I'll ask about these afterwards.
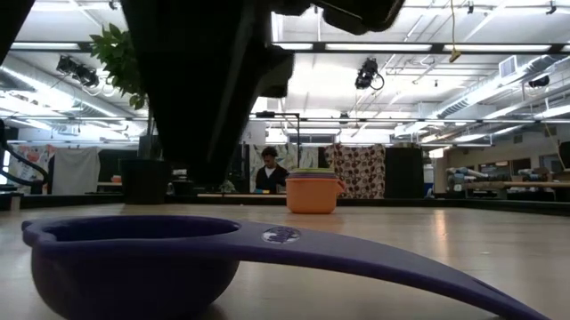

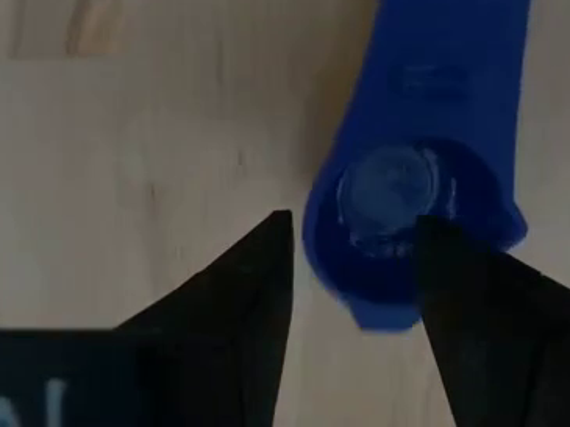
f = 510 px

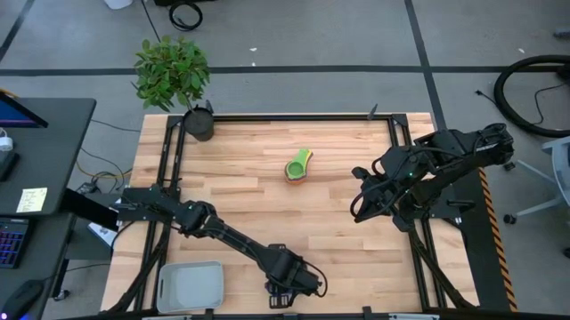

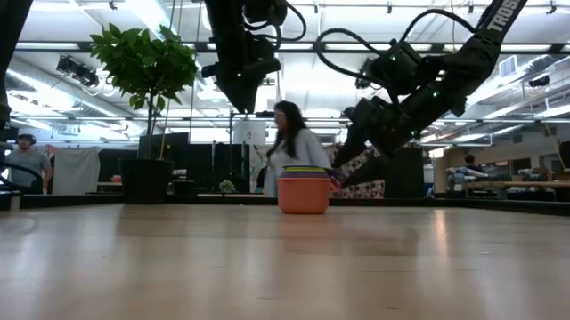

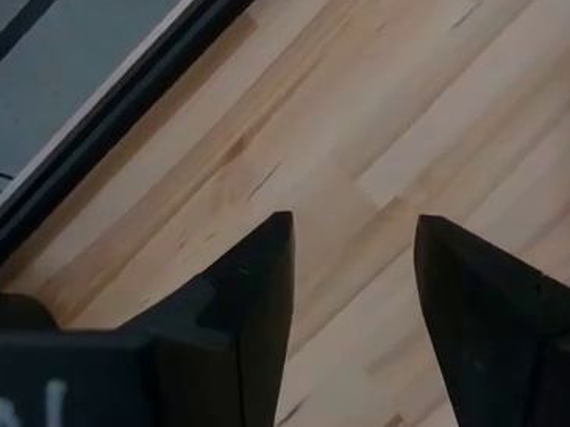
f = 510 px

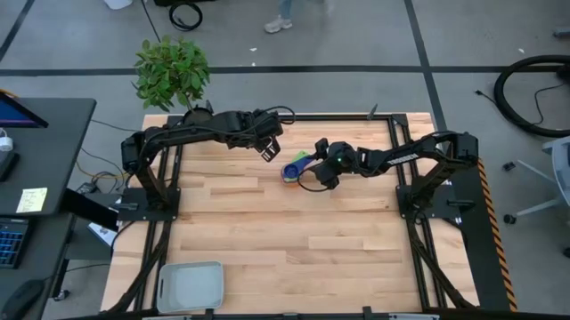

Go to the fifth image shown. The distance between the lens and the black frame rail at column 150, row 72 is 32 cm.
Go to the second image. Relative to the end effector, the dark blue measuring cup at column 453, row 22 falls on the right.
